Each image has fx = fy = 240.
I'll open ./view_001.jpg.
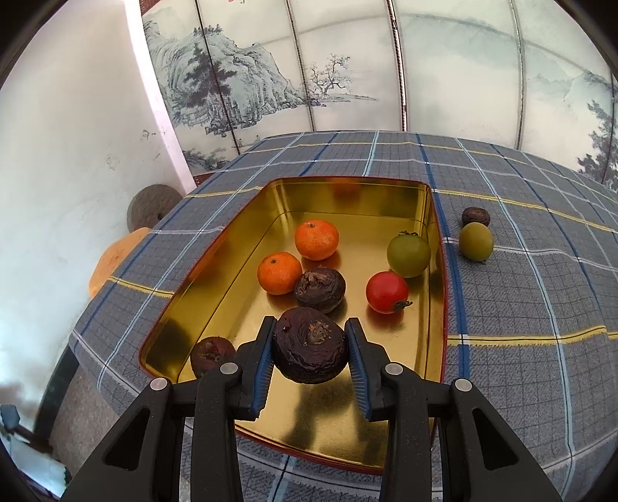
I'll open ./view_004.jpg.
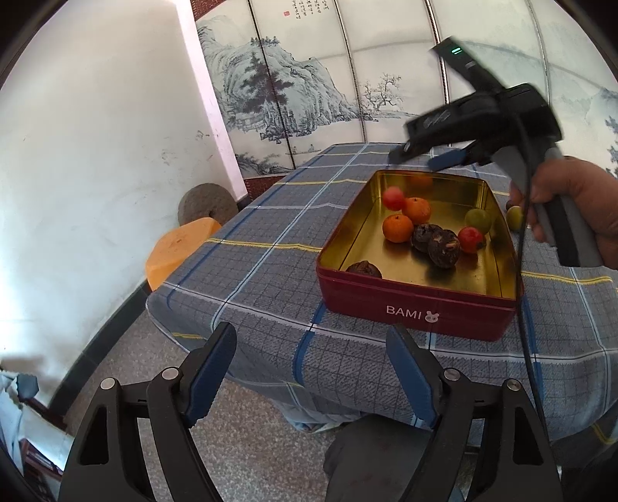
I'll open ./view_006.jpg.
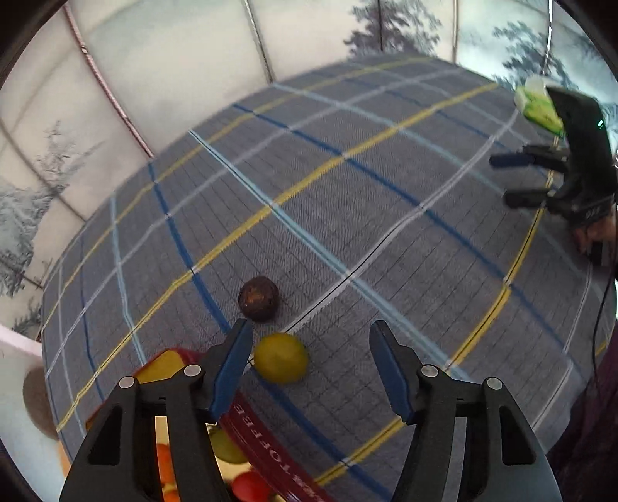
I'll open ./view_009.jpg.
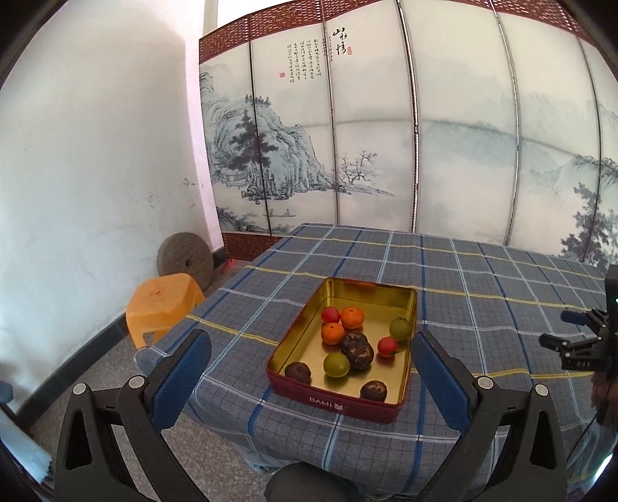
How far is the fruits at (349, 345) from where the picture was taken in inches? Its depth is about 13.2 inches.
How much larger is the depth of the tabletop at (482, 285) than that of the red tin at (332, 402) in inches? 8.2 inches, approximately.
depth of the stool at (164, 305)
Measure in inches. Depth: 29.5 inches.
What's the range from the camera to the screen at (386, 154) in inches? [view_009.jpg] I'd say 39.4 inches.
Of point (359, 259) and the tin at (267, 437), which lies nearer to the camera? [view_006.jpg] Looks like the tin at (267, 437).
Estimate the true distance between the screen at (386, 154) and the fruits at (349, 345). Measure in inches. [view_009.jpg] About 38.0 inches apart.
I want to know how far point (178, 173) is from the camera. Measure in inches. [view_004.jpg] 52.3 inches.
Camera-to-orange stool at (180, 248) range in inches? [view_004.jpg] Close to 29.3 inches.
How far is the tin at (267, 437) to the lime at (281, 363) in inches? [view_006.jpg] Around 2.4 inches.
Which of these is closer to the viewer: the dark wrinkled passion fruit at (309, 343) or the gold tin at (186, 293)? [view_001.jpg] Pretty sure it's the dark wrinkled passion fruit.
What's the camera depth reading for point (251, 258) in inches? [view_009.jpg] Roughly 72.4 inches from the viewpoint.
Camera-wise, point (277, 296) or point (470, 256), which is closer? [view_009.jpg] Point (277, 296).
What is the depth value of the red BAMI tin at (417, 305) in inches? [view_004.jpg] Estimated at 6.4 inches.
